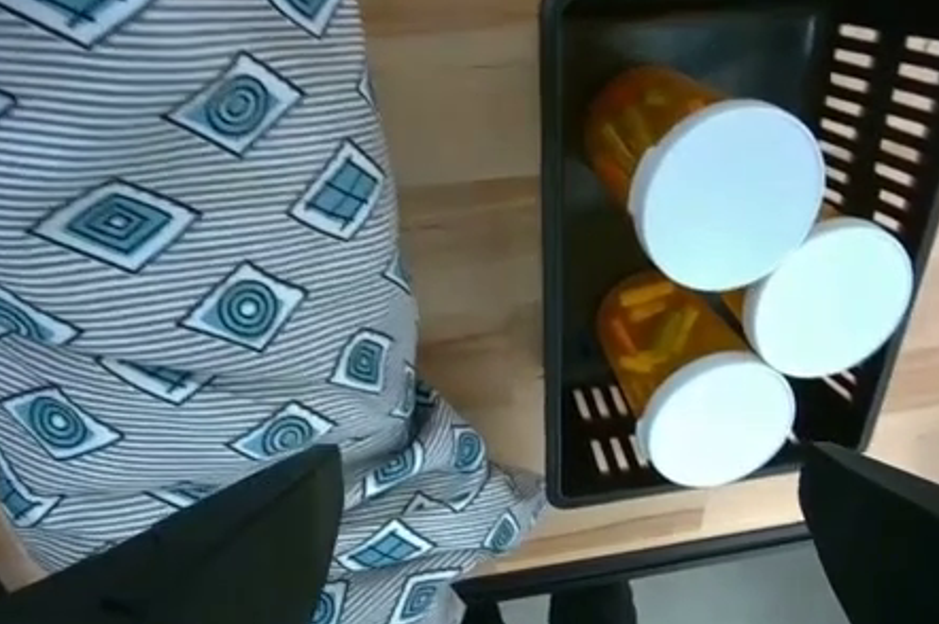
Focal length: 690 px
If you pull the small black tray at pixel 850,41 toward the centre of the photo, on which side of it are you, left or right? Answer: Left
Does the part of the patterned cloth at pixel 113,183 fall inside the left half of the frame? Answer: Yes
